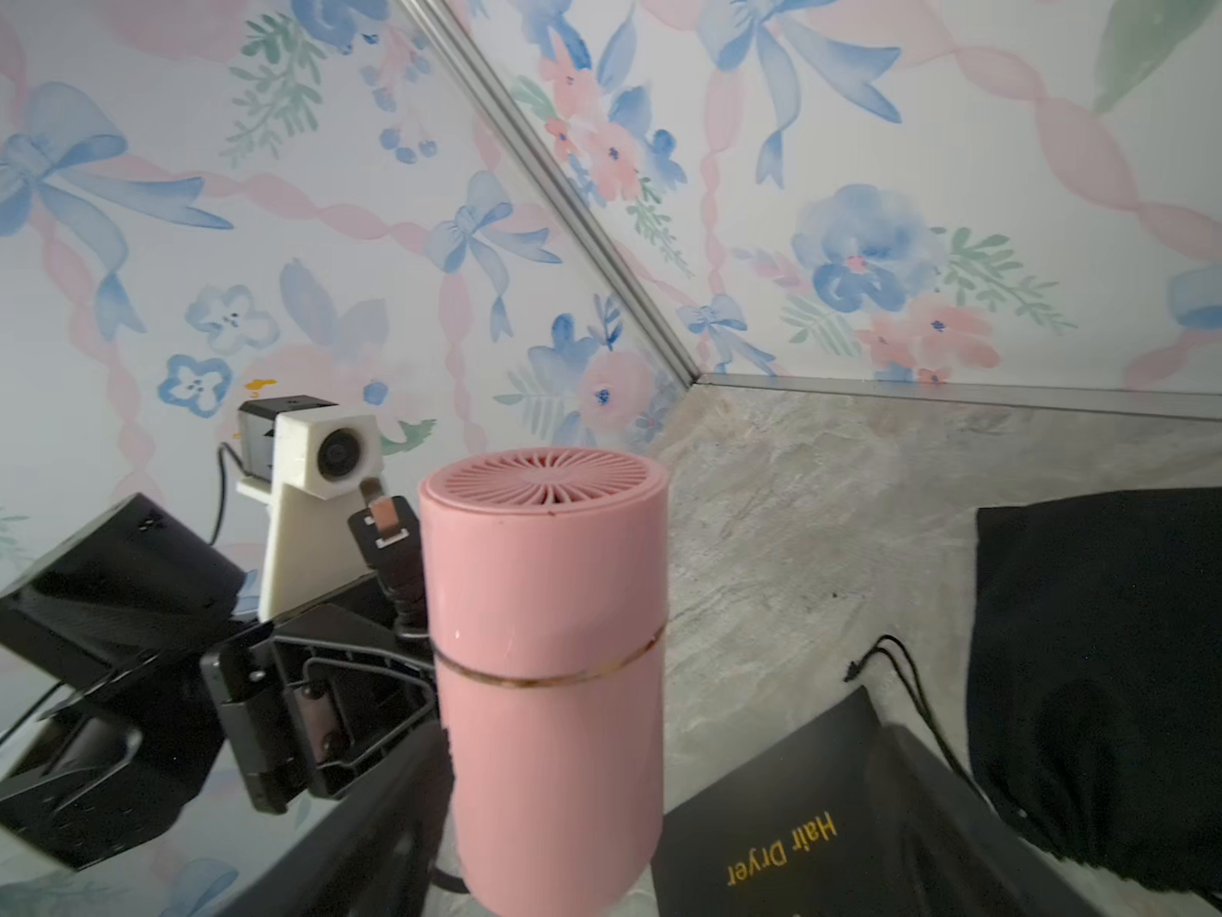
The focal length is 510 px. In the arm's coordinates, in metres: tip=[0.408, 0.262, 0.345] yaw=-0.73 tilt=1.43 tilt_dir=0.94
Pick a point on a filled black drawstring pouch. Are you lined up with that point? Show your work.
Filled black drawstring pouch: pixel (1179, 674)
Where the gripper would land if lowered straight down: below the picture
Gap right in the picture ~ 0.134 m
Gap up in the picture ~ 0.097 m
Picture right, in the arm's axes = (cos(yaw), sin(yaw)) = (cos(-0.73), sin(-0.73)) = (0.745, -0.667)
Picture up, in the arm's axes = (-sin(yaw), cos(yaw)) = (0.667, 0.745)
Move = gap right * picture right + gap up * picture up = 0.134 * (0.745, -0.667) + 0.097 * (0.667, 0.745) = (0.165, -0.017) m
New position = tip + move = (0.408, 0.262) + (0.165, -0.017) = (0.573, 0.245) m
Length of the move = sqrt(0.165**2 + (-0.017)**2) = 0.166 m
Lined up (within 0.02 m)? 0.166 >= 0.02, so no
